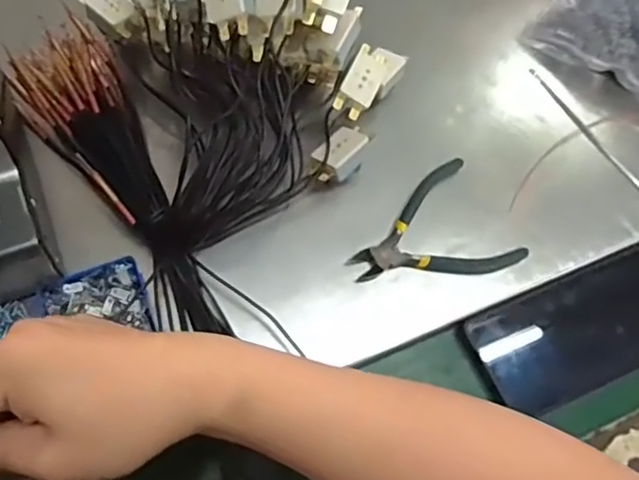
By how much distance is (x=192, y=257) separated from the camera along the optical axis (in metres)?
0.43

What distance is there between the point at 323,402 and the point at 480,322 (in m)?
0.22

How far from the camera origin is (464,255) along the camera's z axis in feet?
1.56

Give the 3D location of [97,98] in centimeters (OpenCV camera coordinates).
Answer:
(-17.1, -10.8, 44.6)

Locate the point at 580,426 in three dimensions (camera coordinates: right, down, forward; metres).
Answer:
(0.177, 0.128, 0.473)

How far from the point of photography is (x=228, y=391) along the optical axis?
0.906ft

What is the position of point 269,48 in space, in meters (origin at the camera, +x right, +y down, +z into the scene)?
(-0.035, -0.125, 0.392)

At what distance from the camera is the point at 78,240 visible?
0.51m

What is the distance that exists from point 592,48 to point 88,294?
459 mm

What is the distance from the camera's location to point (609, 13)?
0.55 metres

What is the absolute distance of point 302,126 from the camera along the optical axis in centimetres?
50.8

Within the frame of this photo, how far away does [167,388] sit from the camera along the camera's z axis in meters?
0.27

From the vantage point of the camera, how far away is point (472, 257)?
476 mm

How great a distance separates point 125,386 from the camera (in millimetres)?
263

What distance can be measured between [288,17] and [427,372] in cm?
26.4
